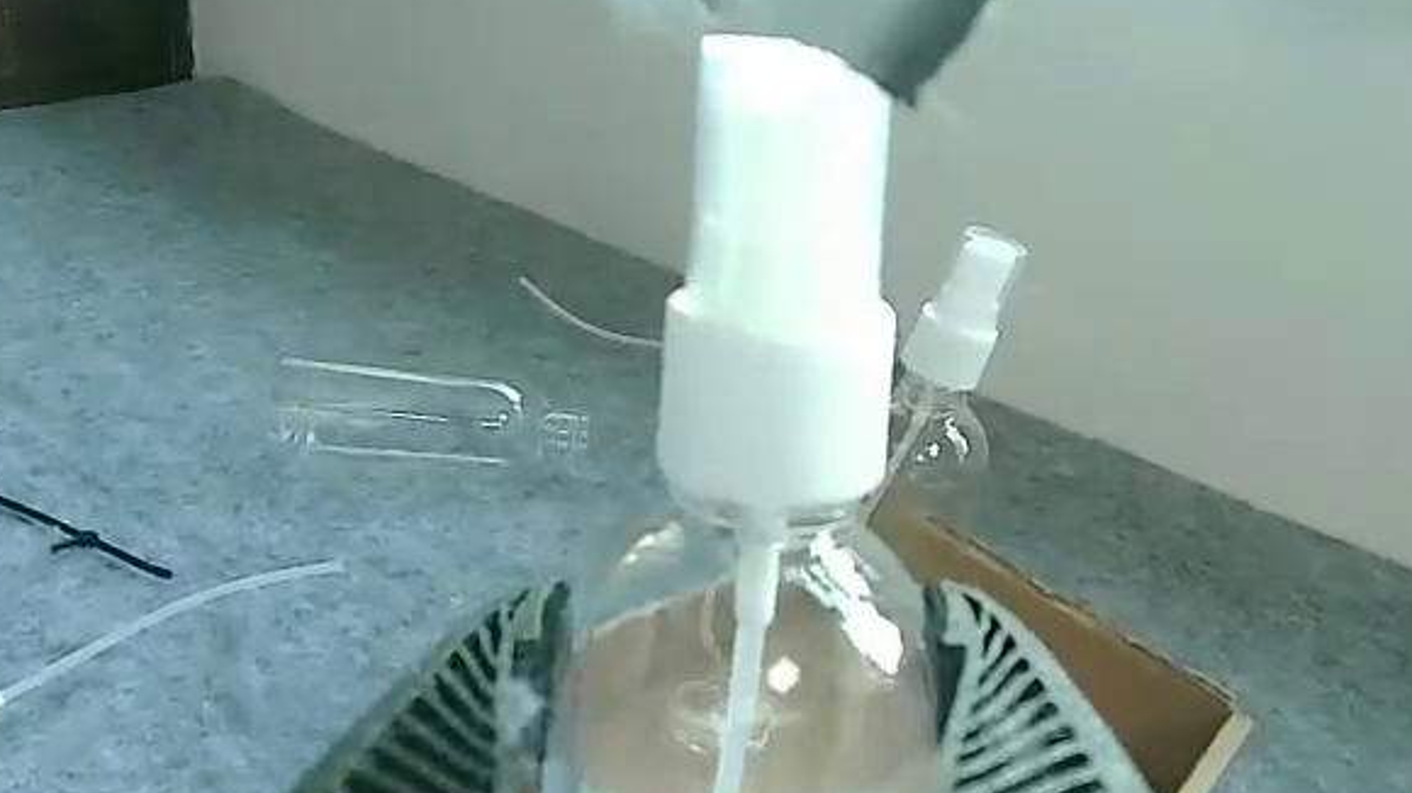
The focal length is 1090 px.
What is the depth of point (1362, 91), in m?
0.404
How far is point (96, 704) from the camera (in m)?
0.298
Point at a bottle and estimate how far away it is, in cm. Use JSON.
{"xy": [940, 451], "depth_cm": 31.2}
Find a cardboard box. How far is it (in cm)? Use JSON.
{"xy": [1177, 723], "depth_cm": 31.7}
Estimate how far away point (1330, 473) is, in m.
0.460
